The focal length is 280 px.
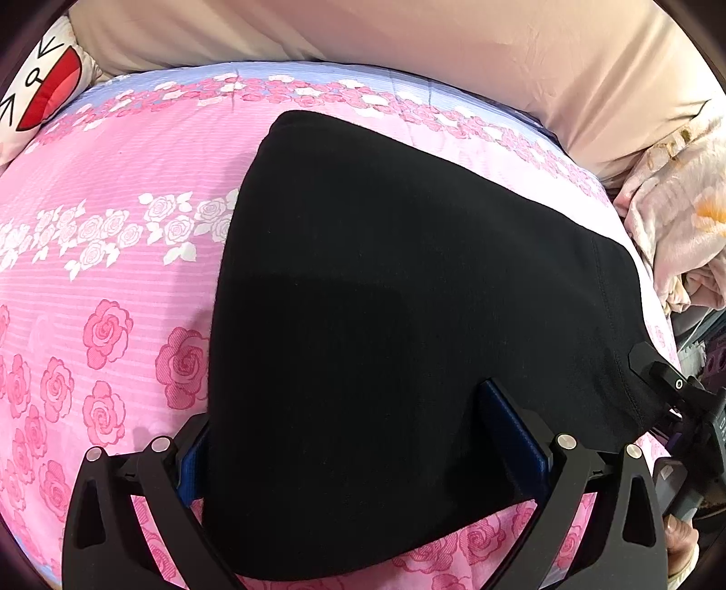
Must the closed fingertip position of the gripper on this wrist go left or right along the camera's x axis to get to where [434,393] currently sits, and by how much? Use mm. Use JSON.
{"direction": "right", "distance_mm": 27}

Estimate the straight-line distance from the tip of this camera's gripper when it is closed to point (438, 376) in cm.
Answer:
3.9

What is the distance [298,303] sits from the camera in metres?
0.097

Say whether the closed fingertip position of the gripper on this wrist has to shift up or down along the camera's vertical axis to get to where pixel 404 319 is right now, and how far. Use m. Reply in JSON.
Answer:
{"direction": "up", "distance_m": 0.029}

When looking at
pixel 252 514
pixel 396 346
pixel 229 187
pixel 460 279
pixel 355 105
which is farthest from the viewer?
pixel 355 105

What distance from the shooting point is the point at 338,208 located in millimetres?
118

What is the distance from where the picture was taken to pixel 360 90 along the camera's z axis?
31.4cm

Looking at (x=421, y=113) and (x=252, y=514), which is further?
(x=421, y=113)

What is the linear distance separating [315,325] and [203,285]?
0.076 m

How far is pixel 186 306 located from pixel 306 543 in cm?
11.8

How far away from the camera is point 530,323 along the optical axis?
12.7 cm

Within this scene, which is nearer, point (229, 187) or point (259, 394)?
point (259, 394)

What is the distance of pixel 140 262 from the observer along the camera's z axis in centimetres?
12.3

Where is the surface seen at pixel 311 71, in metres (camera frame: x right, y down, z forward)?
(-0.082, -0.366, 0.321)

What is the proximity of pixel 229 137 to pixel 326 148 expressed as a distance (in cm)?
13.3

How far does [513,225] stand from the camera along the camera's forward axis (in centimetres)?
15.6

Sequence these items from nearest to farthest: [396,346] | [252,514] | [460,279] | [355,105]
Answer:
[252,514] < [396,346] < [460,279] < [355,105]

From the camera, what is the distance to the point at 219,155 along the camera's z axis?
0.180 metres

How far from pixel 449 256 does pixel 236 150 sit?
188 mm

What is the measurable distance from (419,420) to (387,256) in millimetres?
67

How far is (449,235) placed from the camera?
0.132m

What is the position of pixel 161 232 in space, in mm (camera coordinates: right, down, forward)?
(-124, -44, 136)

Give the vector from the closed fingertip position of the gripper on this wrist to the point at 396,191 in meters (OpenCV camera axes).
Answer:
(0.017, -0.092, 0.002)

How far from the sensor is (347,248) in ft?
0.368

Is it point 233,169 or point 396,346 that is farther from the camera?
point 233,169

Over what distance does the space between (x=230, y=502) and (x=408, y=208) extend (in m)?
0.142

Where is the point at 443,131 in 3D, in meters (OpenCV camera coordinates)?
(0.100, -0.218, 0.296)
